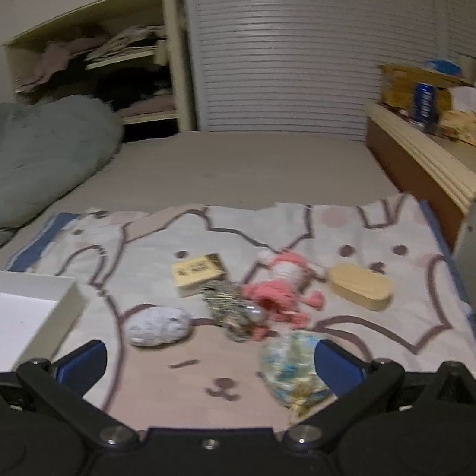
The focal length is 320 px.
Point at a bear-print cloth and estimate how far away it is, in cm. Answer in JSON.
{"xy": [249, 230], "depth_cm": 55.5}
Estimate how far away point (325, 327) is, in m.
0.365
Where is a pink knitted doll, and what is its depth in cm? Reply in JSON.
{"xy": [282, 287], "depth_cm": 37.1}
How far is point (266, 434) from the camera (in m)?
0.056
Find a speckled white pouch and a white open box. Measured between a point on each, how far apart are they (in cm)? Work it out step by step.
Speckled white pouch: at (159, 325), depth ≈ 36.7 cm
White open box: at (3, 304), depth ≈ 46.7 cm
Offset across the image ≈ 29.9 cm
Depth offset = 46.7 - 36.7 = 10.0 cm
Distance = √(offset across the image² + depth offset²) = √(29.9² + 10.0²) = 31.5 cm
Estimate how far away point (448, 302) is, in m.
0.328
